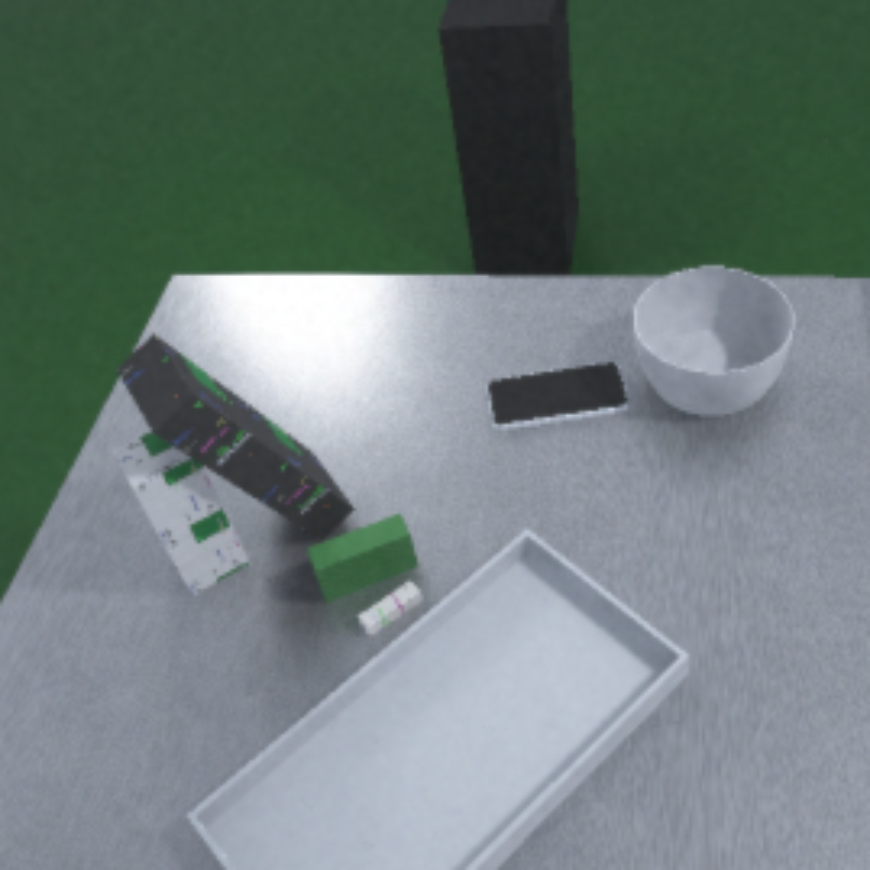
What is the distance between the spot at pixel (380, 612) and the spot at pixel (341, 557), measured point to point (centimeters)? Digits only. 6.0
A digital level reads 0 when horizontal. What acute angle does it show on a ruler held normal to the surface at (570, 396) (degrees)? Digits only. 89
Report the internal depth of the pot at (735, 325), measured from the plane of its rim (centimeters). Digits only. 7.6
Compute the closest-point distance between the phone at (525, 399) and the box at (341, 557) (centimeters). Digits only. 16.4
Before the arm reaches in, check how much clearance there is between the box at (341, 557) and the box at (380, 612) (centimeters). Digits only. 2.1
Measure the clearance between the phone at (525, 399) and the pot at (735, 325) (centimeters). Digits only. 2.5
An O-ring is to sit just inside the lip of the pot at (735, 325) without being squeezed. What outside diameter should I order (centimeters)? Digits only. 15.6
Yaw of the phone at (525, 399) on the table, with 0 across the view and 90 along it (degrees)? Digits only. 4
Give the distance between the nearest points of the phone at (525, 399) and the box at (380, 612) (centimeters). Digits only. 20.6
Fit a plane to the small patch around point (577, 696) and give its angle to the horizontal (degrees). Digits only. 0
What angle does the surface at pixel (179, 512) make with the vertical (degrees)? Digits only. 0
